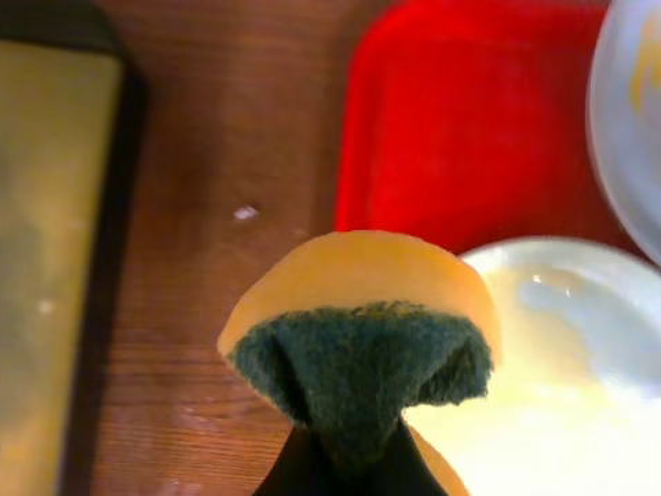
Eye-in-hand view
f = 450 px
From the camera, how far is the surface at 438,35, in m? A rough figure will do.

0.22 m

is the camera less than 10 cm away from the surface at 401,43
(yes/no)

No

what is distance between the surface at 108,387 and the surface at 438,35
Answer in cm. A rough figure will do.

24 cm

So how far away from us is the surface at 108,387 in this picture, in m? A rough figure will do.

0.23 m

